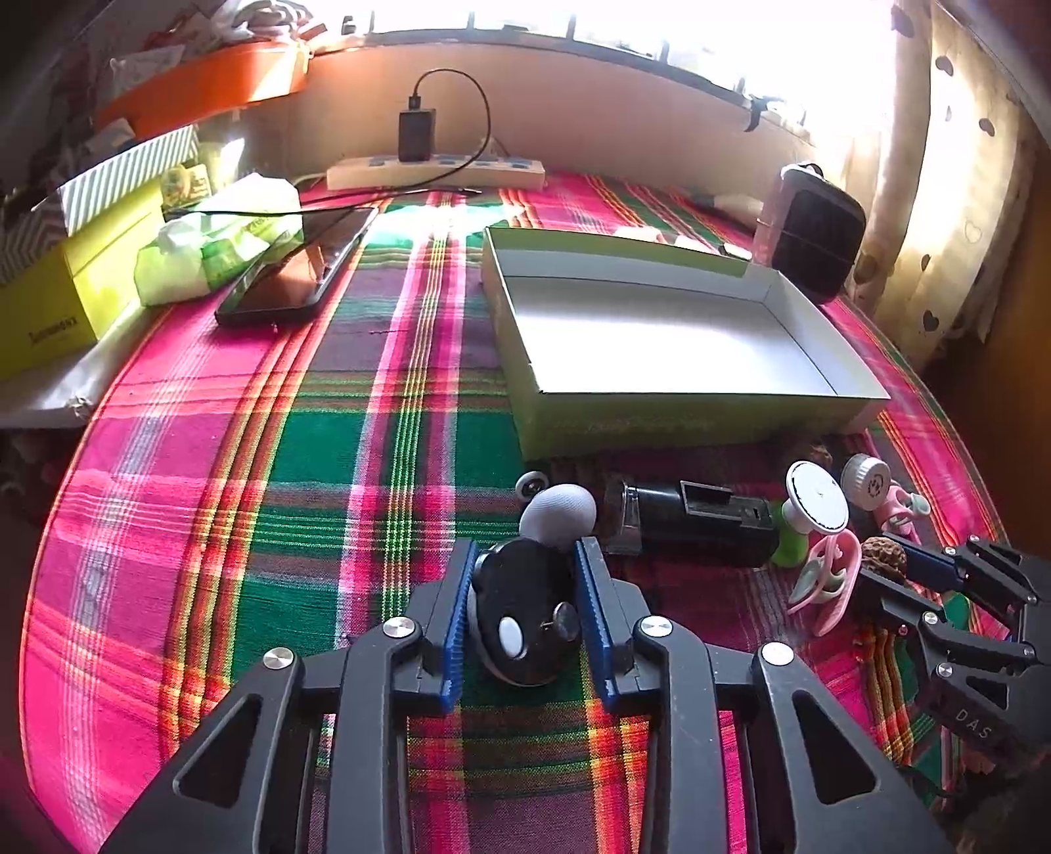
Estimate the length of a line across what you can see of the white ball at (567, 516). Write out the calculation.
Physical size ≈ 2.2 cm
Opposite edges: (529, 504), (594, 526)
Size in the image = √((594 - 529)² + (526 - 504)²) = 69 px
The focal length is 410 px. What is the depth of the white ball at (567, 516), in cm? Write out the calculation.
Depth = focal length · physical size / size in the image = 410 · 2.2 / 69 = 13.1 cm
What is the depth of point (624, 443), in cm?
15.9
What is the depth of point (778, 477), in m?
0.169
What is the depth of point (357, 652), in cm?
6.7
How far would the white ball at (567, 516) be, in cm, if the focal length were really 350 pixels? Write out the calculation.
Depth = focal length · physical size / size in the image = 350 · 2.2 / 69 = 11.2 cm
